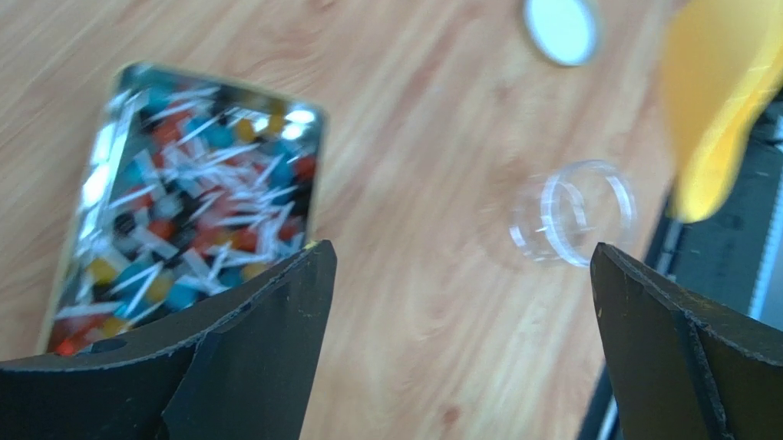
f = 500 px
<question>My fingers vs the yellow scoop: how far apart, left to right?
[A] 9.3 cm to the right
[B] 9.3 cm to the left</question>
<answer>A</answer>
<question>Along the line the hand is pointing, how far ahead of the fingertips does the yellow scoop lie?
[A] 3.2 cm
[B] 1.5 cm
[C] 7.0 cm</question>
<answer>C</answer>
